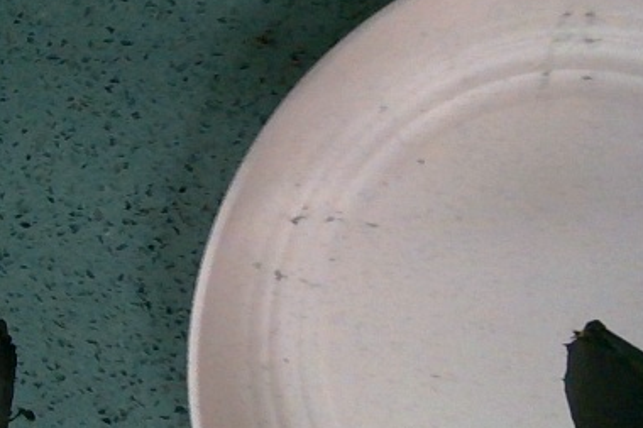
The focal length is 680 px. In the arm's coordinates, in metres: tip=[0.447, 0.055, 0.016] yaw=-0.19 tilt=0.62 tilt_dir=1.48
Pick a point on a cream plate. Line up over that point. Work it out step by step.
Cream plate: at (525, 156)
Going straight down, the gripper lands at: (273, 306)
Offset right in the image ≈ 0.075 m
Offset up in the image ≈ 0.047 m
Image right, in the arm's axes = (cos(yaw), sin(yaw)) = (cos(-0.19), sin(-0.19)) = (0.982, -0.189)
Image up, in the arm's axes = (-sin(yaw), cos(yaw)) = (0.189, 0.982)
Move = offset right * image right + offset up * image up = 0.075 * (0.982, -0.189) + 0.047 * (0.189, 0.982) = (0.083, 0.032) m
Goal = tip + move = (0.447, 0.055) + (0.083, 0.032) = (0.530, 0.087) m
Length of the move = sqrt(0.083^2 + 0.032^2) = 0.089 m
Already lined up (within 0.02 m)? 0.089 >= 0.02, so no
